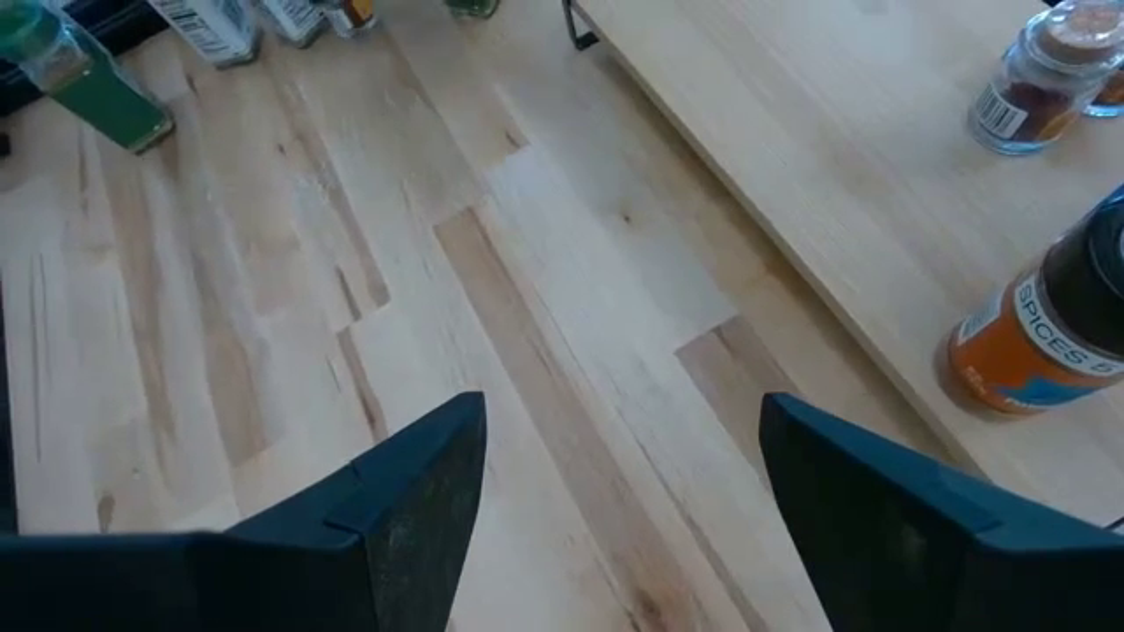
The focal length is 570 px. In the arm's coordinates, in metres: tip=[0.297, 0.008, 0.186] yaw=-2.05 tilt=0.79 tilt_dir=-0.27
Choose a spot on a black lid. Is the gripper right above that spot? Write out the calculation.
Black lid: pixel (1082, 265)
Where the gripper would land: (673, 508)
Offset right in the picture ≈ 0.122 m
Offset up in the picture ≈ 0.050 m
Picture right, in the arm's axes = (cos(yaw), sin(yaw)) = (cos(-2.05), sin(-2.05)) = (-0.461, -0.887)
Picture up, in the arm's axes = (-sin(yaw), cos(yaw)) = (0.887, -0.461)
Move = offset right × picture right + offset up × picture up = 0.122 × (-0.461, -0.887) + 0.050 × (0.887, -0.461) = (-0.012, -0.131) m
Target = tip + move = (0.297, 0.008) + (-0.012, -0.131) = (0.285, -0.123) m
Distance to move = √((-0.012)² + (-0.131)²) = 0.132 m
Lined up (within 0.02 m)? 0.132 ≥ 0.02, so no
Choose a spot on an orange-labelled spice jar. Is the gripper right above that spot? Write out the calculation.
Orange-labelled spice jar: pixel (1037, 350)
Where the gripper would land: (673, 508)
Offset right in the picture ≈ 0.124 m
Offset up in the picture ≈ 0.037 m
Picture right, in the arm's axes = (cos(yaw), sin(yaw)) = (cos(-2.05), sin(-2.05)) = (-0.461, -0.887)
Picture up, in the arm's axes = (-sin(yaw), cos(yaw)) = (0.887, -0.461)
Move = offset right × picture right + offset up × picture up = 0.124 × (-0.461, -0.887) + 0.037 × (0.887, -0.461) = (-0.024, -0.127) m
Target = tip + move = (0.297, 0.008) + (-0.024, -0.127) = (0.273, -0.119) m
Distance to move = √((-0.024)² + (-0.127)²) = 0.129 m
Lined up (within 0.02 m)? 0.129 ≥ 0.02, so no
